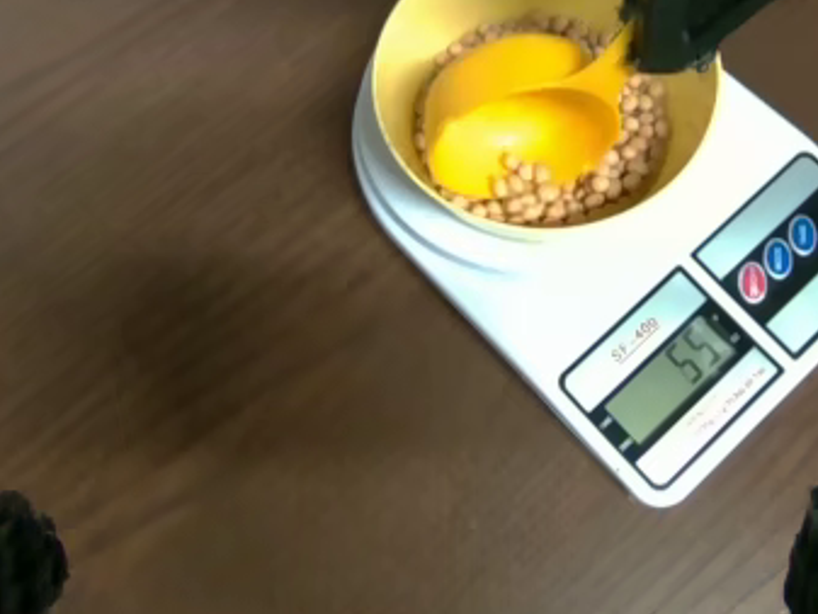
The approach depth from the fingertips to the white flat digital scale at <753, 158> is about 0.236 m.
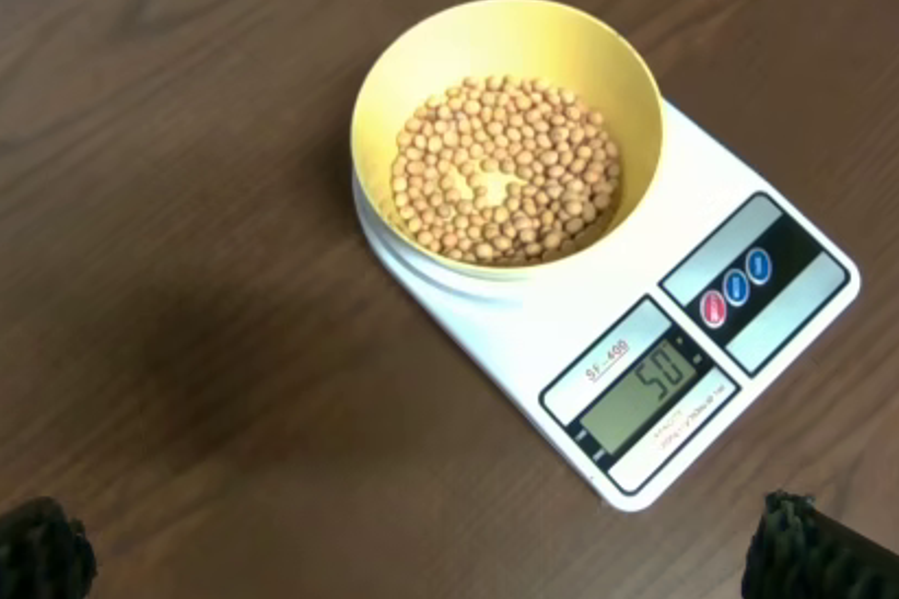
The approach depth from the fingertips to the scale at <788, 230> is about 0.224 m.
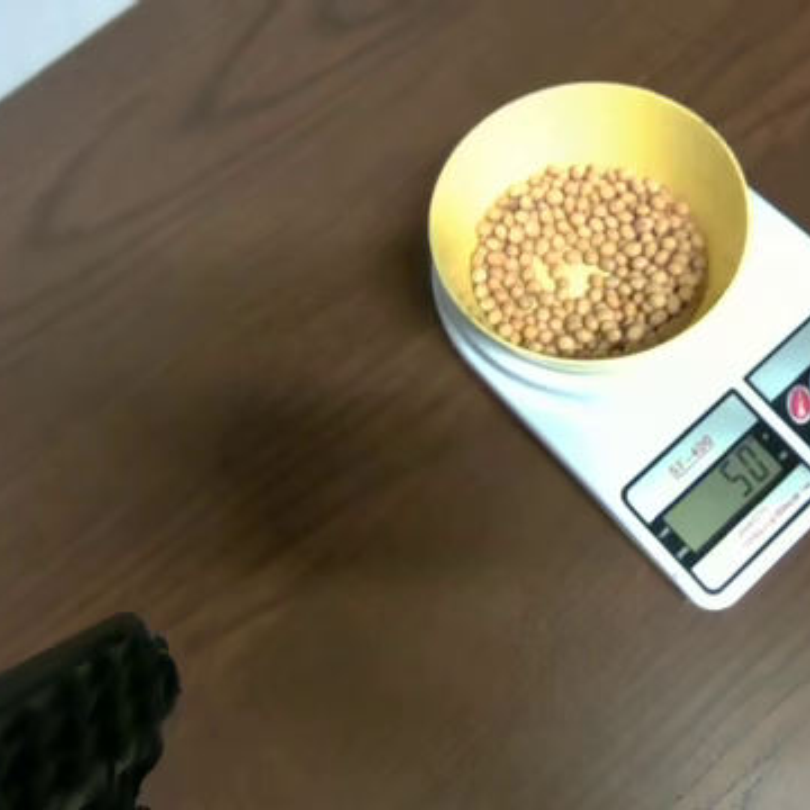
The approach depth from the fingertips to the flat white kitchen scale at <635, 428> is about 0.201 m.
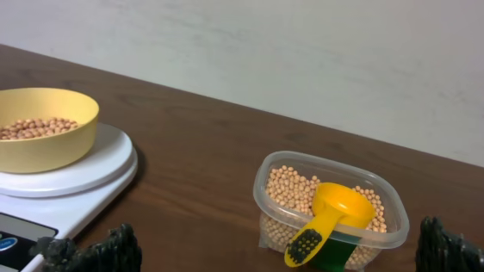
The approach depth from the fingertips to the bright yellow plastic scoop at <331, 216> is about 0.139 m.
